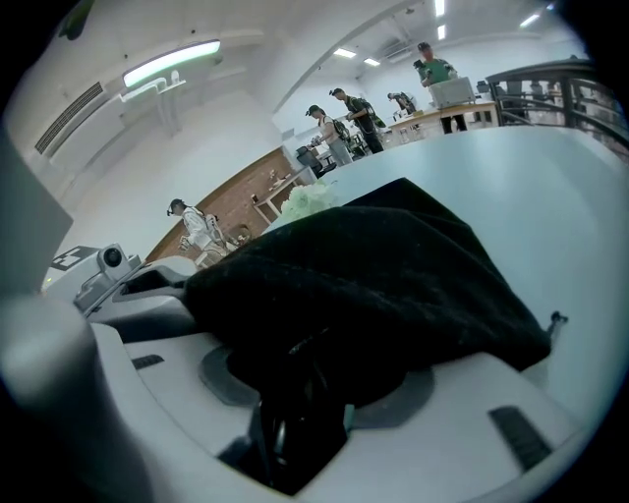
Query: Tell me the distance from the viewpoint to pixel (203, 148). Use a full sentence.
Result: The depth of pixel (203, 148) is 1989 mm.
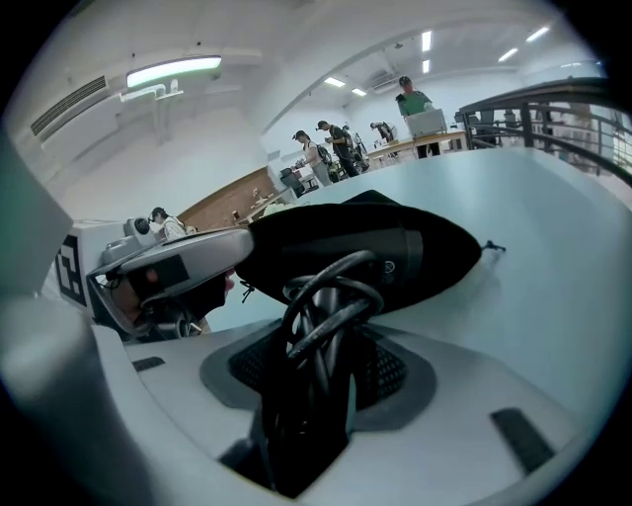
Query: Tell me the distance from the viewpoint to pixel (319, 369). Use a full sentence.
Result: The depth of pixel (319, 369) is 69 mm.
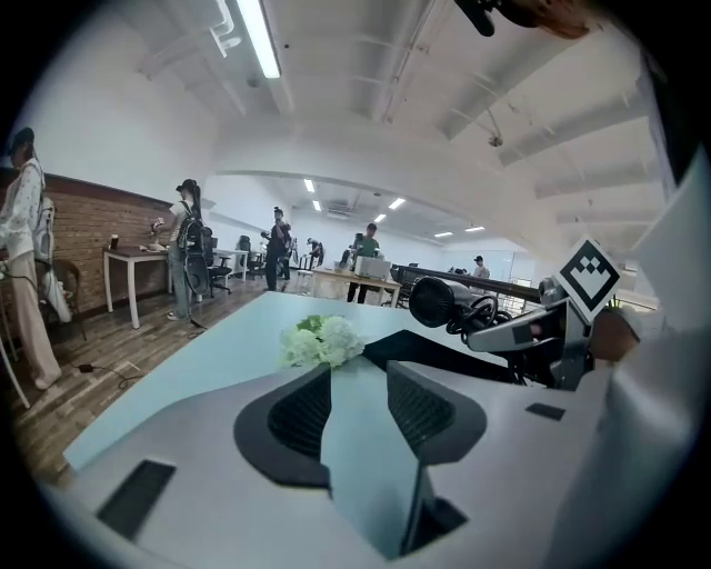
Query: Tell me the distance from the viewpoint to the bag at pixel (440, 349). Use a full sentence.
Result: The depth of the bag at pixel (440, 349) is 429 mm.
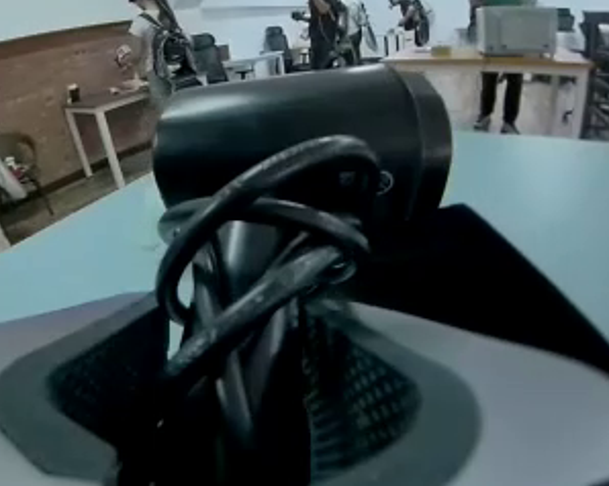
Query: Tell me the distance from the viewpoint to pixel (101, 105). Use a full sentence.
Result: The depth of pixel (101, 105) is 1764 mm.
